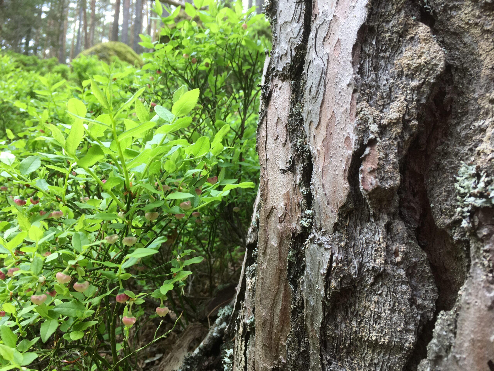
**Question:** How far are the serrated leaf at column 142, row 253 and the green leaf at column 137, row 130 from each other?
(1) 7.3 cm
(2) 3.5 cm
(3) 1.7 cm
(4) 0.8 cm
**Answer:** 1

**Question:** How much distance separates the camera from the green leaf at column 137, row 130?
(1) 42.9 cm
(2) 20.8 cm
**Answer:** 2

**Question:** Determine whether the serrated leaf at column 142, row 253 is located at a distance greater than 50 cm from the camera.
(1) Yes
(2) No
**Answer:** 2

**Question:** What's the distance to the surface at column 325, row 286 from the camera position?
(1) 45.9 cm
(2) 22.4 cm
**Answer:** 2

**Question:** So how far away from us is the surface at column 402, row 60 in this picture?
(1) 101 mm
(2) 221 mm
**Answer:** 2

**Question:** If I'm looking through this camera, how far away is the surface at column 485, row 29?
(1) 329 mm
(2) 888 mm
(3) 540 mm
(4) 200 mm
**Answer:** 4

